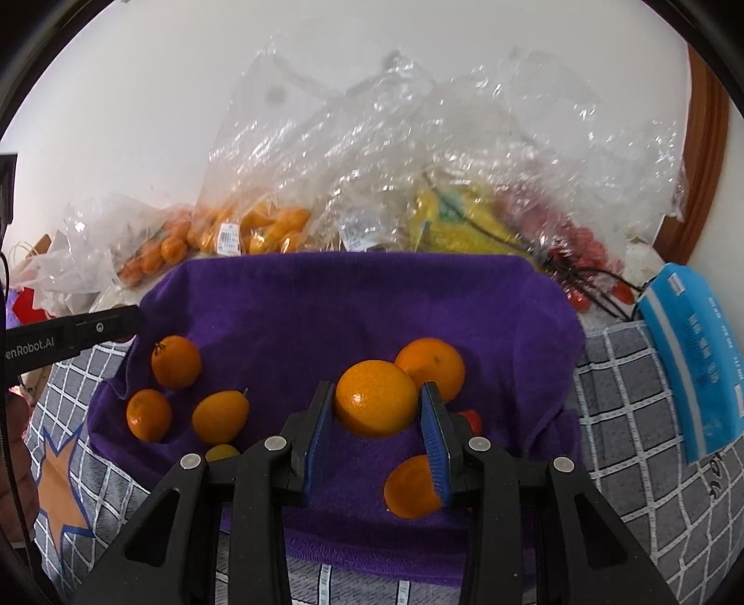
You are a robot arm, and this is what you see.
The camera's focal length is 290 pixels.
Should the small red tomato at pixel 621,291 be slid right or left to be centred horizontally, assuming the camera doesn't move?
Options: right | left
left
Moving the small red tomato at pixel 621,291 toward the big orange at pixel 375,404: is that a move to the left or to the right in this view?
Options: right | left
left
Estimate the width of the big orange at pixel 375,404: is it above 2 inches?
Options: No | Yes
No
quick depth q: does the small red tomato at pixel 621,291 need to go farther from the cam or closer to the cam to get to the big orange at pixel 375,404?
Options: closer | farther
closer
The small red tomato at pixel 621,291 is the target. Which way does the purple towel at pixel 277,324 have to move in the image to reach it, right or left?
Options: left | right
right
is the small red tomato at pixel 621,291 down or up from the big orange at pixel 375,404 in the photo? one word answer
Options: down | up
up
